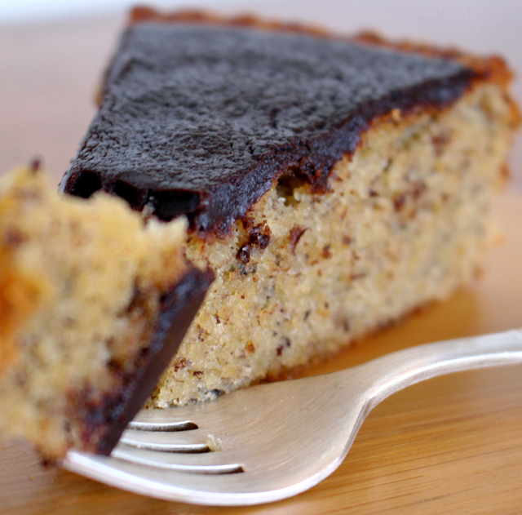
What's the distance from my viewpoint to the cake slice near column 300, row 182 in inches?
About 6.4 inches
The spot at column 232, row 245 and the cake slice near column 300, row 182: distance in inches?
About 0.7 inches
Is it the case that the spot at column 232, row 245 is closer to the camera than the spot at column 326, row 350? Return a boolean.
True
